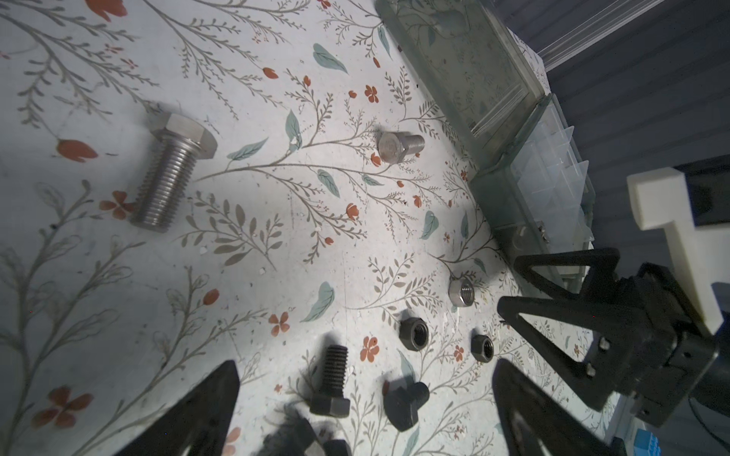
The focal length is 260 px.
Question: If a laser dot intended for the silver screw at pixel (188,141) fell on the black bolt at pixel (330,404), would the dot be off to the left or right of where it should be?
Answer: right

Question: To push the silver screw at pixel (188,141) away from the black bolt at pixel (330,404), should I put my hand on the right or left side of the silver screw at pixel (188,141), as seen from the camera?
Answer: right

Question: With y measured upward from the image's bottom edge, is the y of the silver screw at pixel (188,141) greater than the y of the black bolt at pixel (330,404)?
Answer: yes

